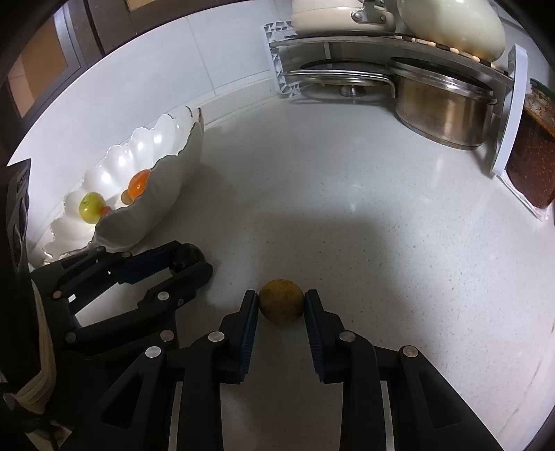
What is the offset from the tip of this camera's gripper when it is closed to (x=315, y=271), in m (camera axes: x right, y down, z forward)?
(0.022, -0.015, 0.010)

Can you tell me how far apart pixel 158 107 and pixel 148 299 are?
1.249 feet

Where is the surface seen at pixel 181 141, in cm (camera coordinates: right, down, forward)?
(-13.8, -13.7, 25.4)

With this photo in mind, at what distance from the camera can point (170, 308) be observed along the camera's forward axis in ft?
0.325

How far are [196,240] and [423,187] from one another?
0.213 m

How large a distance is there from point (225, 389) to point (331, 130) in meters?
0.290

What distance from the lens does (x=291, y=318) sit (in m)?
0.111

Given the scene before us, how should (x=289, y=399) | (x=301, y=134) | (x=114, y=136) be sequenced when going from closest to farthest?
1. (x=289, y=399)
2. (x=301, y=134)
3. (x=114, y=136)

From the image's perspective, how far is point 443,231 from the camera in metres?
0.132

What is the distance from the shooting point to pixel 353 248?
0.468 ft

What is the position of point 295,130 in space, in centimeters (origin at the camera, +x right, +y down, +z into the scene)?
(2.1, -14.5, 26.3)

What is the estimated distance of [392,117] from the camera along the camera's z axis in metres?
0.253

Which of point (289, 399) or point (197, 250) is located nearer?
point (289, 399)

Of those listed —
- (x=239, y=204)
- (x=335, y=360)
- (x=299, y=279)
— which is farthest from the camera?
(x=239, y=204)

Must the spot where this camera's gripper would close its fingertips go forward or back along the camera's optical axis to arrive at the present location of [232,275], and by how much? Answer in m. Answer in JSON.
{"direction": "forward", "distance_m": 0.021}

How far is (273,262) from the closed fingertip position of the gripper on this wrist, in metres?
0.029

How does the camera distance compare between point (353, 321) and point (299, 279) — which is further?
point (299, 279)

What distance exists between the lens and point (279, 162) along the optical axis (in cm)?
22.2

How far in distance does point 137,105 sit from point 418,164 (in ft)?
1.493

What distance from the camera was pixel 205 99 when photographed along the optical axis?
0.340 meters

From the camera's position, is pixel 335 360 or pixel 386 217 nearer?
pixel 335 360

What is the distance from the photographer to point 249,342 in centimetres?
8.6

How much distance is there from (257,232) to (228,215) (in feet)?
0.125

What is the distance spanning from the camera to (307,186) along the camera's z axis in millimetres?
189

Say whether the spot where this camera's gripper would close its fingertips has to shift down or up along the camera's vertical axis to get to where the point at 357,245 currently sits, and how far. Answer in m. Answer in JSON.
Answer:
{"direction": "up", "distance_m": 0.032}

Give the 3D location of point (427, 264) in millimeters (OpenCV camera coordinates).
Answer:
(101, 18, 122)

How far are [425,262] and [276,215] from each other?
0.399 ft
